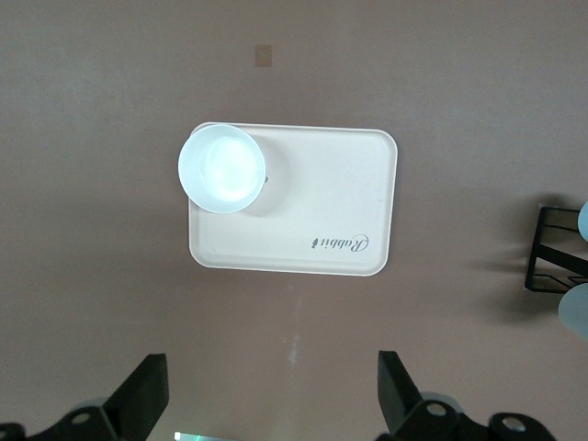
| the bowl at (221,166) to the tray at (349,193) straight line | 19 cm |
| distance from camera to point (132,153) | 54 cm |
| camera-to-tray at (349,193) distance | 54 cm |
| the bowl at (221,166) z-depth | 52 cm |
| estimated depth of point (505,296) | 56 cm |
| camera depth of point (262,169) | 48 cm |
